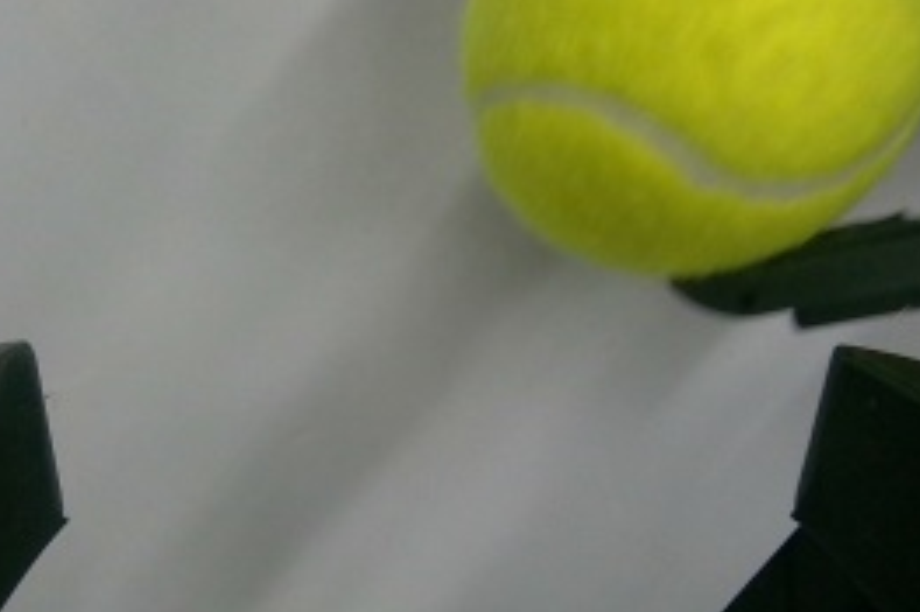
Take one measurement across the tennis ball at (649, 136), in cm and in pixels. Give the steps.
Physical span ~ 5.8 cm
Endpoints: (477, 136), (911, 136)
Span in pixels = 911 - 477 = 434 px
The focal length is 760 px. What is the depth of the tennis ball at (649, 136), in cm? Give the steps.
Depth = focal length * physical span / span in pixels = 760 * 5.8 / 434 = 10.2 cm
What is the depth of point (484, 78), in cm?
10.4
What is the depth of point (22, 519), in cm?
8.1
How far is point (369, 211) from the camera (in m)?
0.17
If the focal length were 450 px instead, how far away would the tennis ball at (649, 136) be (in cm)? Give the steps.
Depth = focal length * physical span / span in pixels = 450 * 5.8 / 434 = 6.0 cm
